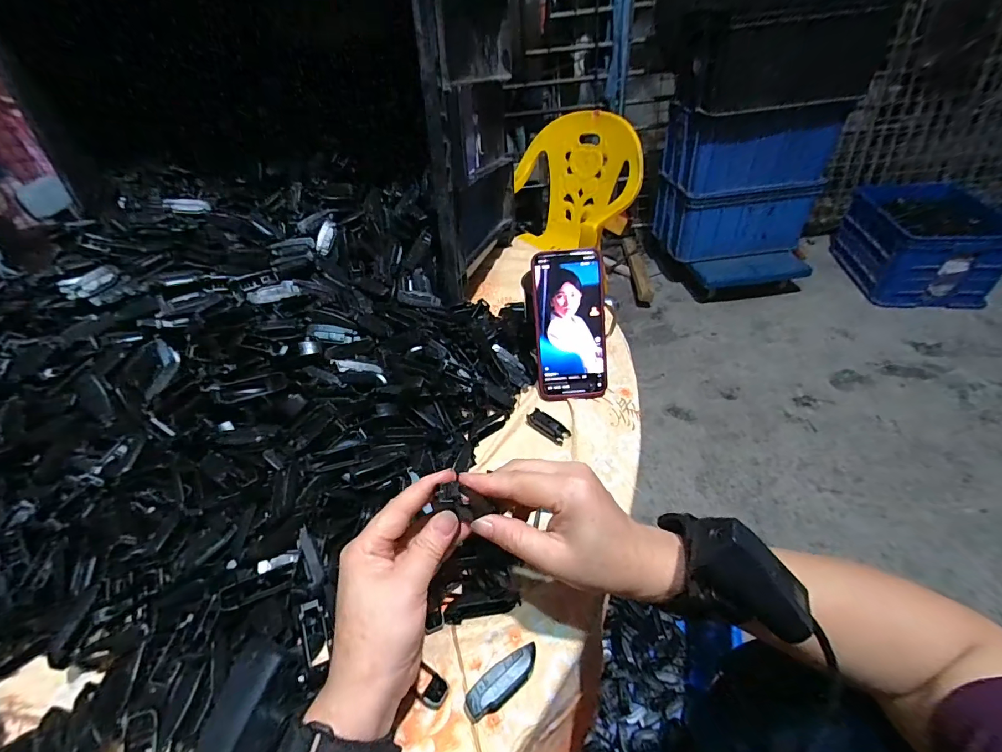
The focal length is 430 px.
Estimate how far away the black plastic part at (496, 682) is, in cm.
28.1
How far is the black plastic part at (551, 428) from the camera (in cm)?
44.9
